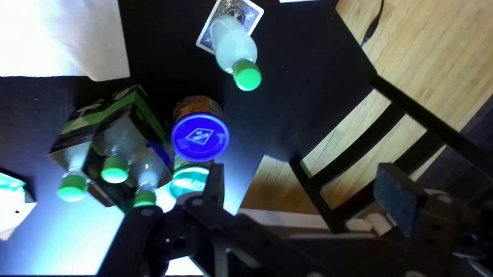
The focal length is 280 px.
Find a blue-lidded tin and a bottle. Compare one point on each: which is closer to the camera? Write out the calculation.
Blue-lidded tin: pixel (201, 132), depth ~ 41.9 cm
Bottle: pixel (120, 139), depth ~ 34.2 cm
Comparison: 34.2 < 41.9
Answer: bottle
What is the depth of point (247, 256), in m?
0.082
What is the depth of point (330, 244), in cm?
9.3
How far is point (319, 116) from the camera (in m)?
0.859
